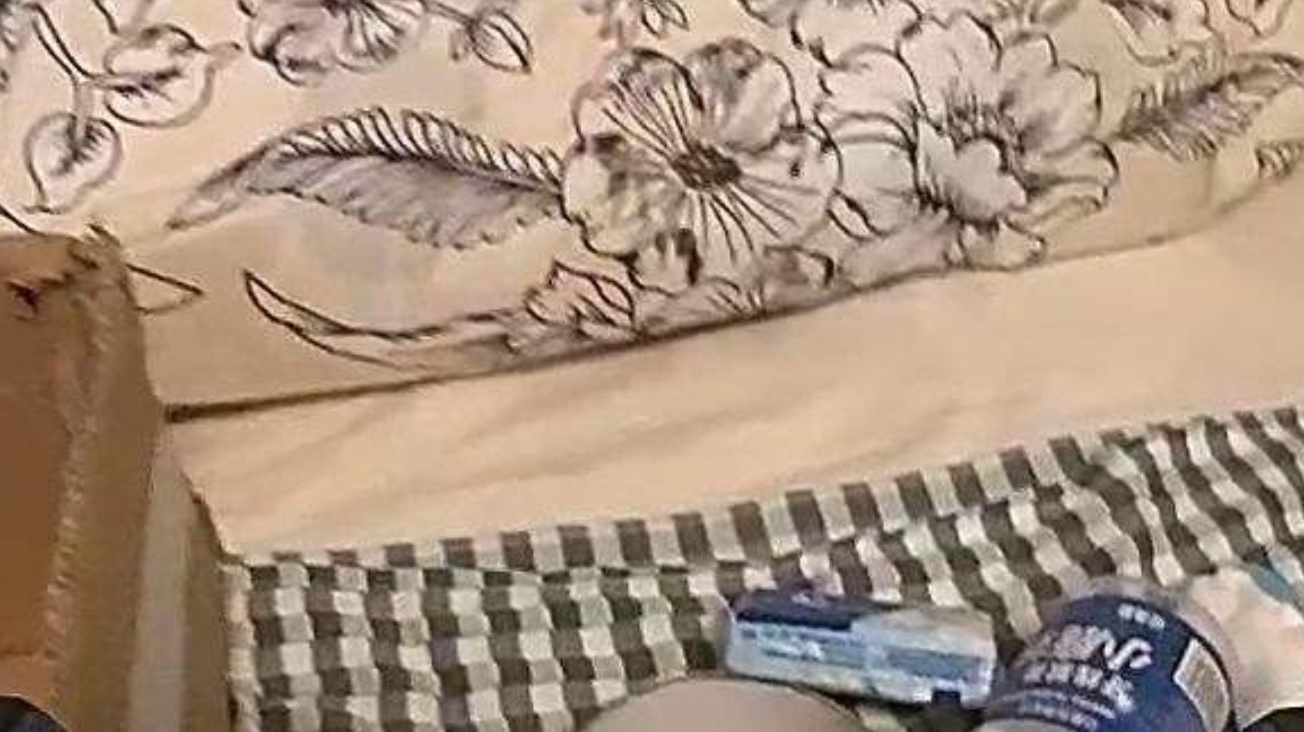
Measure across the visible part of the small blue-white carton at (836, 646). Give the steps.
True size ~ 7.6 cm
Edge pixels: (722, 633), (1001, 665)
Size in the image = sqrt((1001 - 722)**2 + (665 - 633)**2) = 281 px
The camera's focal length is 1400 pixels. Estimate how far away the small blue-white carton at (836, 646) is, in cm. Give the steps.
Distance from the camera = focal length * true size / size in the image = 1400 * 7.6 / 281 = 37.9 cm
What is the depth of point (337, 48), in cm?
46.5
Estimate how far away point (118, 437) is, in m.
0.281
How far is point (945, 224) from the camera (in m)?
0.534
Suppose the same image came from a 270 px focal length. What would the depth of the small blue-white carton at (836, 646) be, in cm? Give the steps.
Distance from the camera = focal length * true size / size in the image = 270 * 7.6 / 281 = 7.3 cm
